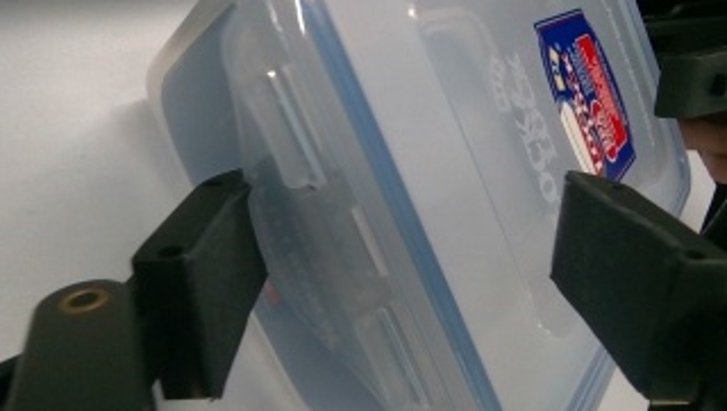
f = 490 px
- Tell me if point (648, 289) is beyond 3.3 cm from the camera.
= Yes
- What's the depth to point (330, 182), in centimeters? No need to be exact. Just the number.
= 8
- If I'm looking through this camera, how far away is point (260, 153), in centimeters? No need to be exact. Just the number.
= 8
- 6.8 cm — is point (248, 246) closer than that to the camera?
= No
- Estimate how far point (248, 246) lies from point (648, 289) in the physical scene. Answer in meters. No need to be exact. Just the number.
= 0.07
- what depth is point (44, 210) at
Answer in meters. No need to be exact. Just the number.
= 0.11
